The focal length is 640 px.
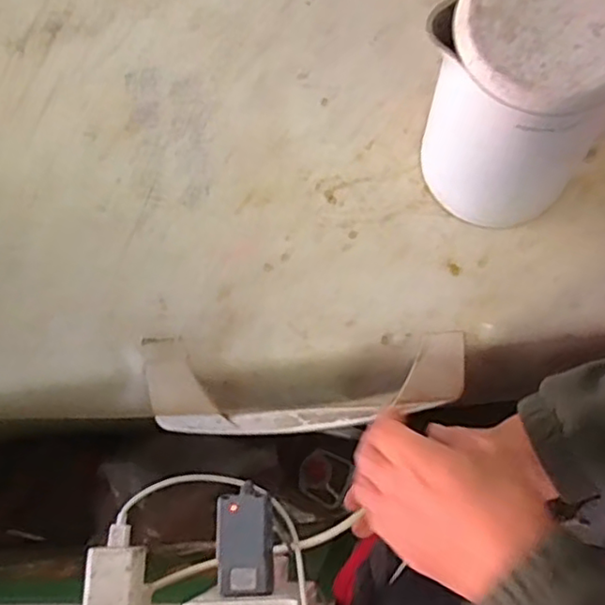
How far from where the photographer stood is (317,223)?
0.648 meters

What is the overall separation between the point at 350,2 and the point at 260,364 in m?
0.404

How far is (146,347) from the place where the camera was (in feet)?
2.083

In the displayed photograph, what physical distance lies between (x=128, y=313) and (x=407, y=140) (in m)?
0.332

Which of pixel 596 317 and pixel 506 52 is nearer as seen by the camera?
pixel 506 52

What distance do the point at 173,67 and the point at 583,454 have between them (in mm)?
559

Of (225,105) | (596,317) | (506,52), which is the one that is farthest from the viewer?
(225,105)

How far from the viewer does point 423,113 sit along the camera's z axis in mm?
651

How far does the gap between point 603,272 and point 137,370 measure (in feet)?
1.529

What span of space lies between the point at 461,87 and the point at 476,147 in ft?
0.178

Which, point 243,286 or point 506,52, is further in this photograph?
point 243,286

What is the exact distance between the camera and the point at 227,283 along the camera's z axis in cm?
64.4

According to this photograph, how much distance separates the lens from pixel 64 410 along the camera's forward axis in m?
0.657

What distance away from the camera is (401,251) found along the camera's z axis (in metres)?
0.632

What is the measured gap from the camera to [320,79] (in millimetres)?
676

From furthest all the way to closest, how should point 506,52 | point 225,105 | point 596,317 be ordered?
point 225,105 > point 596,317 > point 506,52

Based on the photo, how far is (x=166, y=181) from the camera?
67.3 cm

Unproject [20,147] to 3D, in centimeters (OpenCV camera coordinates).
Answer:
(-29.0, -16.2, 69.6)

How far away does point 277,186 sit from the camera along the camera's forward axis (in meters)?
0.662

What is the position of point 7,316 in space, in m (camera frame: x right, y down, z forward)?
(-0.286, 0.013, 0.657)

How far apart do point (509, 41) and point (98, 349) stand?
461 mm

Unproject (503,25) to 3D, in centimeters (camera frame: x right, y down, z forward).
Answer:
(14.0, -19.2, 43.1)
